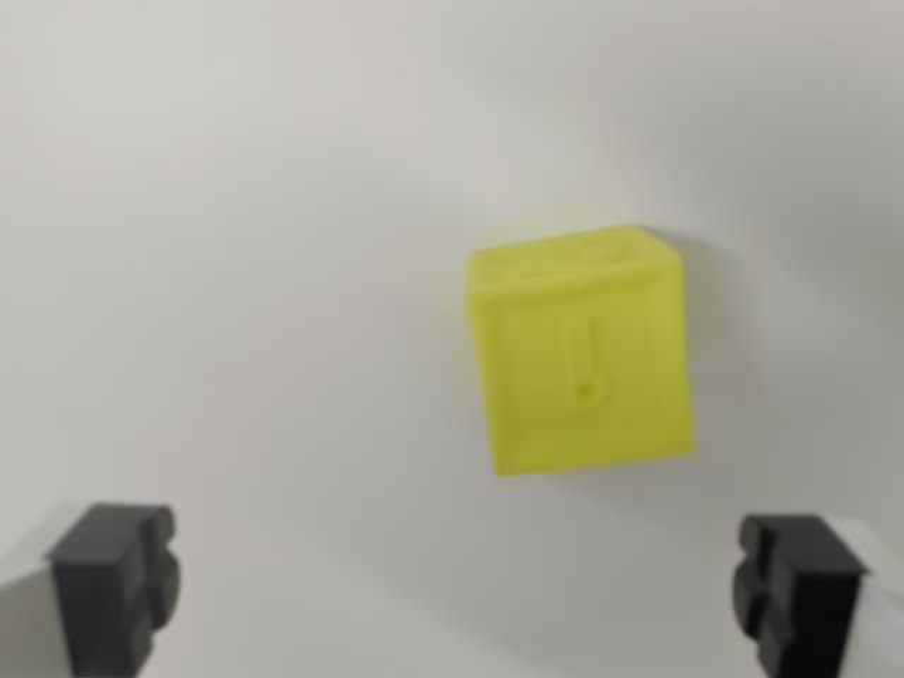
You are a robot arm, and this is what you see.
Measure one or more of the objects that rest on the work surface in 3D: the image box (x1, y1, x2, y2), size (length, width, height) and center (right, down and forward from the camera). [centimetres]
1. yellow cube: [466, 226, 694, 475], [5.7, 5.5, 5.2], [3.5, 0.0, 21.4] cm

